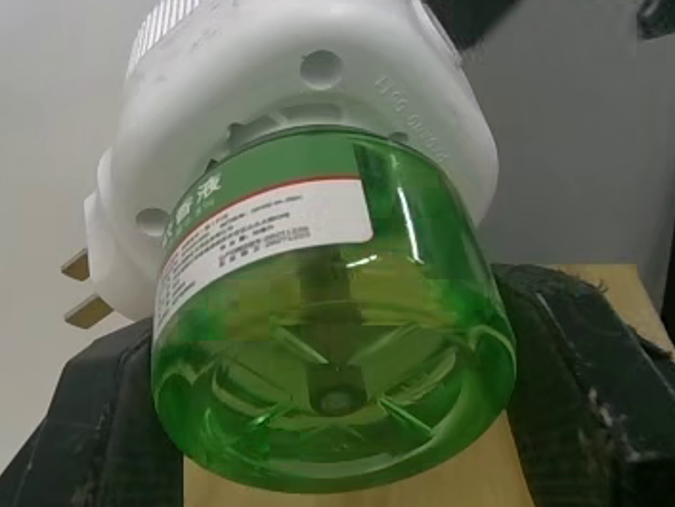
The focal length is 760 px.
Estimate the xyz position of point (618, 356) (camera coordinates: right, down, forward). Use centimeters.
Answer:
(2.7, 1.0, 7.5)

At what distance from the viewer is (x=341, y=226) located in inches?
3.05

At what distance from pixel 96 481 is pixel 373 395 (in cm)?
3.3

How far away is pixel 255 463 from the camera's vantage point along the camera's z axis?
0.086 meters

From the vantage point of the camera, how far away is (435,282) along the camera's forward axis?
0.077 m

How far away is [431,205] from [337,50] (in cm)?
2.4

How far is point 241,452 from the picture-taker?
85mm

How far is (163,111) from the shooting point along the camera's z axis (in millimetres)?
98

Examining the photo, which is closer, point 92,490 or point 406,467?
point 92,490

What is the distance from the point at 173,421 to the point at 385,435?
0.025m

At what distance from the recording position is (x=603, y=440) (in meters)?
0.066

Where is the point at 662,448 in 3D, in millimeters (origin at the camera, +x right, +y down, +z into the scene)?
(27, 16, 64)

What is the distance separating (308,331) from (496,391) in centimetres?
2.2

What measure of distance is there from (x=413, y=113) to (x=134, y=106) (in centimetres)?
3.8

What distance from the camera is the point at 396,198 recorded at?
0.274 feet

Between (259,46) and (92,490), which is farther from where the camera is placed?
(259,46)

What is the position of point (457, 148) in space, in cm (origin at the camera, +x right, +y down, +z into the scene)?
(1.6, -1.4, 10.6)

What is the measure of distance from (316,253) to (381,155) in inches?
0.78

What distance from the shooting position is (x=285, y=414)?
84 millimetres

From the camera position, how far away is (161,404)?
78 millimetres
